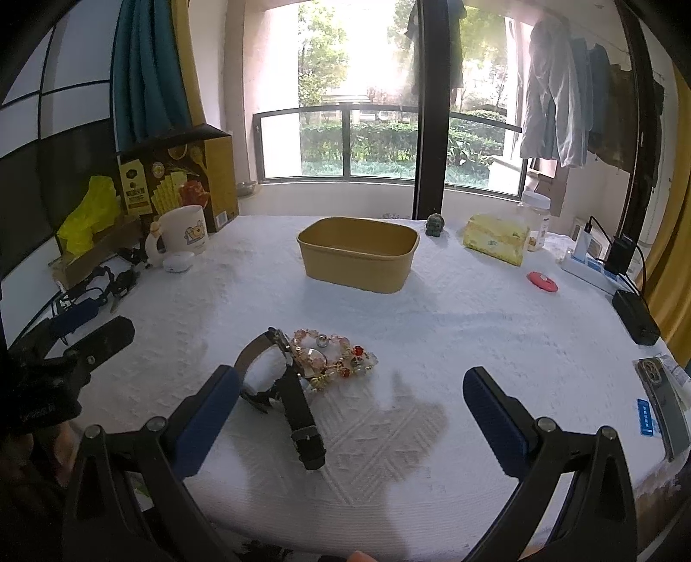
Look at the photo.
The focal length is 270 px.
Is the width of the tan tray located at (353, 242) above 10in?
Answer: No
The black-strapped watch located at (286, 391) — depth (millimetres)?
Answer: 172mm
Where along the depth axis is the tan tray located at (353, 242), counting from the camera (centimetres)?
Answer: 43.1cm
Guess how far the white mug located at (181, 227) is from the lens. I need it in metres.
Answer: 0.404m
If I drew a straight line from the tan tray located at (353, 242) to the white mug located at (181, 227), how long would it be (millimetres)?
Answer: 318mm
